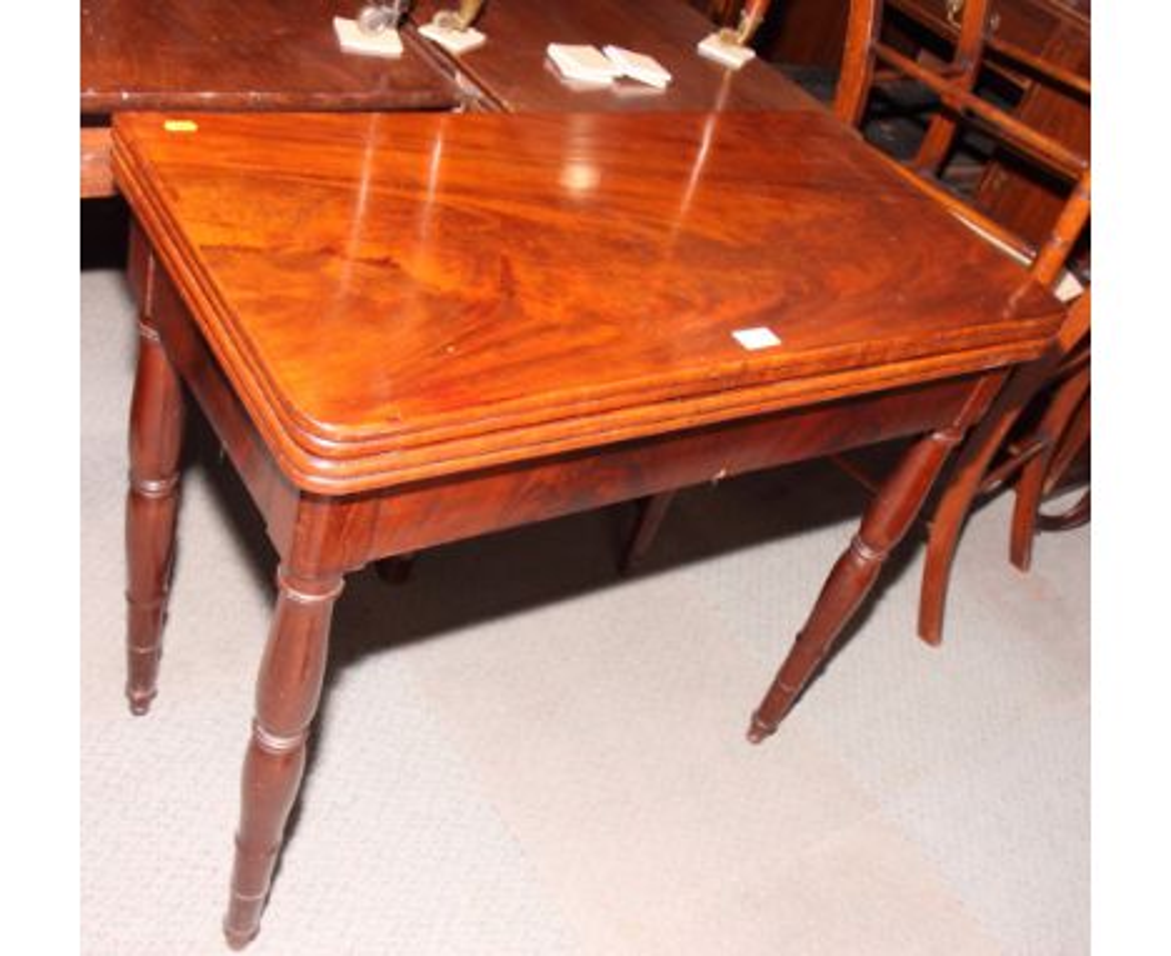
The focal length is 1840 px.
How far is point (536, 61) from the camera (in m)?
2.498
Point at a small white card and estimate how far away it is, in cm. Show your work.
Location: (581, 63)
Opposite edges: (546, 51), (616, 76)
Size in the image = sqrt((616 - 546)^2 + (76 - 51)^2) = 74 px
Actual size ≈ 10.0 cm
Depth = focal length * actual size / size in the image = 1840 * 10.0 / 74 = 248.6 cm
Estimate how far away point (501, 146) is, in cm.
207.9
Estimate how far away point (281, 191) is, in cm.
185.7
